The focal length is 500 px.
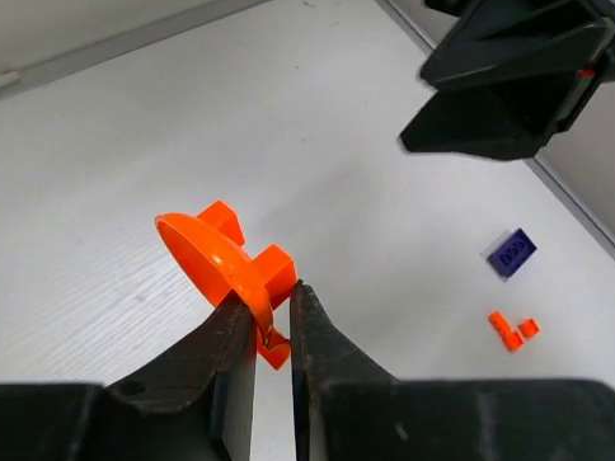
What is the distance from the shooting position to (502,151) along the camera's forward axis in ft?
0.907

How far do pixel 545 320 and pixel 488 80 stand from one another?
408 millimetres

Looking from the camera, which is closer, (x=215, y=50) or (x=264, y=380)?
(x=264, y=380)

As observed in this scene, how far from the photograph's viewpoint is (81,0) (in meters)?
0.435

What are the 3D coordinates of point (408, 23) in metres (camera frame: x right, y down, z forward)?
(0.140, -0.287, 0.696)

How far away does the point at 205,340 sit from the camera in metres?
0.097

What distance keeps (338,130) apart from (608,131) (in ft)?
1.198

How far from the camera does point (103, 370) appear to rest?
35.5 centimetres

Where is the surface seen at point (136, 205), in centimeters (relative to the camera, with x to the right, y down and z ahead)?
(-14.5, -2.2, 41.9)

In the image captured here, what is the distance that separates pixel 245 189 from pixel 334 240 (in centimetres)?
9.9

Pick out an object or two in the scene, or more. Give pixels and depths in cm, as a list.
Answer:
- loose orange bricks (505, 329): 51.5 cm
- dish (215, 260): 12.4 cm

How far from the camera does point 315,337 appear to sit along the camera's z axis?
0.098m

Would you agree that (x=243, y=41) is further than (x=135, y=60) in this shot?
Yes

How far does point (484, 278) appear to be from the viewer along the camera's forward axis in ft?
1.783

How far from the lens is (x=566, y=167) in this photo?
2.307 feet

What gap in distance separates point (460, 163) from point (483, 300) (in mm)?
175

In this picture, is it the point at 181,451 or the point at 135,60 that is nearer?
the point at 181,451

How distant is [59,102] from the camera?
43.1 centimetres
